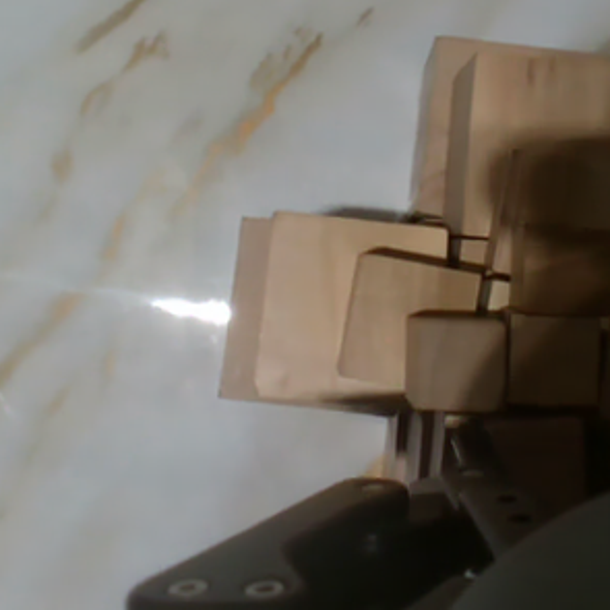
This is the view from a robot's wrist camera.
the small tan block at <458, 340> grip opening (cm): 2.1
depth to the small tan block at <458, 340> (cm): 20.2
